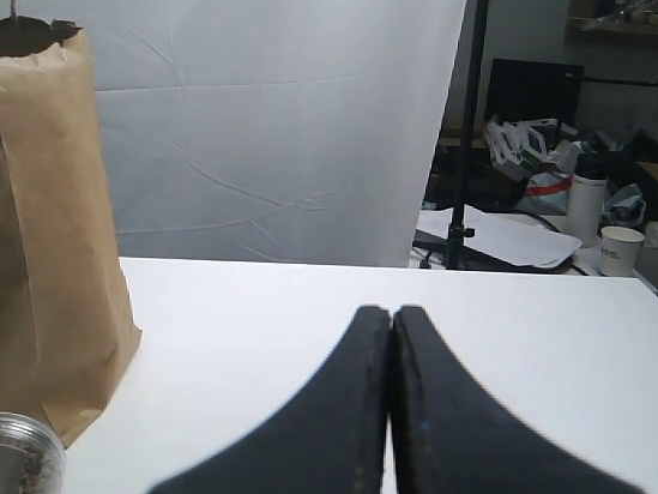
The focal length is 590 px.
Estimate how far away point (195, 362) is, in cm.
49.7
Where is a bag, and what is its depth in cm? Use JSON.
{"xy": [48, 224], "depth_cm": 34.4}
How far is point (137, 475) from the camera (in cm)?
37.6
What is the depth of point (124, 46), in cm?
93.5
